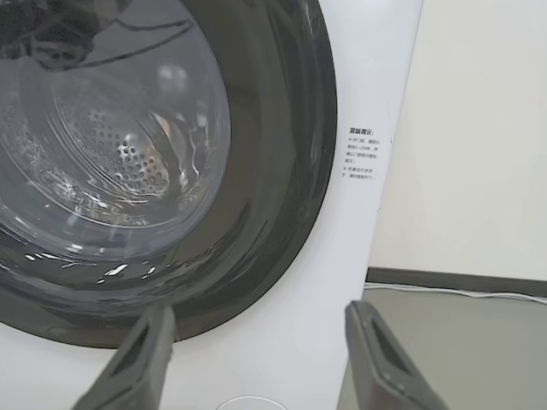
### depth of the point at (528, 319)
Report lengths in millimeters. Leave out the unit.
914

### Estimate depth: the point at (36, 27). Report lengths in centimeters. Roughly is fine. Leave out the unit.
38

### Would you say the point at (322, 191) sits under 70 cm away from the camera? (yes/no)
yes

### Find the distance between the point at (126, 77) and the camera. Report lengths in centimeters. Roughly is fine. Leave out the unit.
40

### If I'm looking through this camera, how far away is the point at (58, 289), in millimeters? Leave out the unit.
459

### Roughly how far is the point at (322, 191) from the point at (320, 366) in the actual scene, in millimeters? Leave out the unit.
235

